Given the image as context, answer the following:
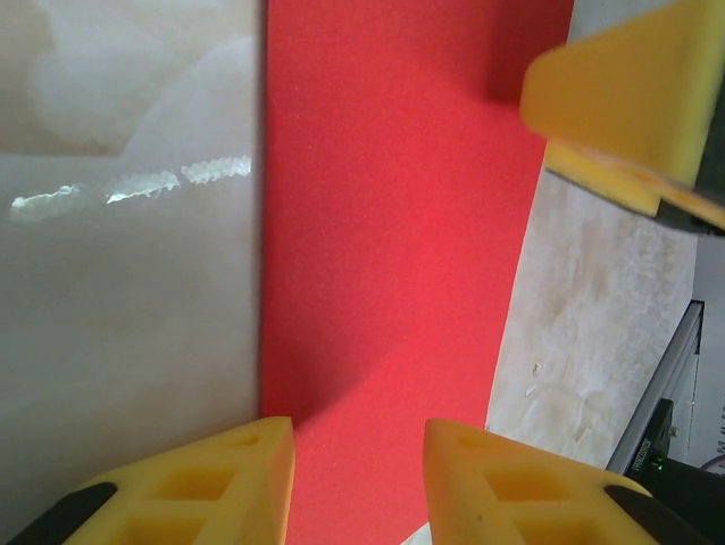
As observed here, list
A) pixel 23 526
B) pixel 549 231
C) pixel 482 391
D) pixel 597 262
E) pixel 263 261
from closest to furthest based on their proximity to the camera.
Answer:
pixel 23 526 < pixel 263 261 < pixel 482 391 < pixel 549 231 < pixel 597 262

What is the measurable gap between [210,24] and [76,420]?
68 mm

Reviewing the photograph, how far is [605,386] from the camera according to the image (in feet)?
0.962

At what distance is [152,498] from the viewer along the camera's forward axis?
0.199ft

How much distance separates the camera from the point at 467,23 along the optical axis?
11.1 cm

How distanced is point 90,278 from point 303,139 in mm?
45

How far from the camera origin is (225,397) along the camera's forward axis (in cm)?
8.7

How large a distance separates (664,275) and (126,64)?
44.2 cm

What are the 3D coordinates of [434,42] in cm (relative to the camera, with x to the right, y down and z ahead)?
(1.7, -5.4, 10.5)

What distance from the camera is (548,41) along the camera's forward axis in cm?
13.6

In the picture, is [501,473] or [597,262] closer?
[501,473]

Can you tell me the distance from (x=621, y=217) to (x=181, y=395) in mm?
273

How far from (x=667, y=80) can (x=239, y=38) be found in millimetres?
70

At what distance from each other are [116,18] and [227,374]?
0.062 metres

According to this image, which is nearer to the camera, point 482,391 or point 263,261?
point 263,261

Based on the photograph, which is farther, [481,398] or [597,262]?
[597,262]

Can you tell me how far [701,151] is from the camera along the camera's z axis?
0.069 m

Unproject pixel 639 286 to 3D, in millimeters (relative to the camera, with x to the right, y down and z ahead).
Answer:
(200, 10, 324)

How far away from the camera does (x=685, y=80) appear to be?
67mm

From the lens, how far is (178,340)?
78 mm

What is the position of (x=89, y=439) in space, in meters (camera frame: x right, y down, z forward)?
(-0.044, 0.027, 0.070)

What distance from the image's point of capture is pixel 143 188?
7.1 cm

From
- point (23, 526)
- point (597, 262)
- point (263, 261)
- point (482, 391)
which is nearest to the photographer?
point (23, 526)
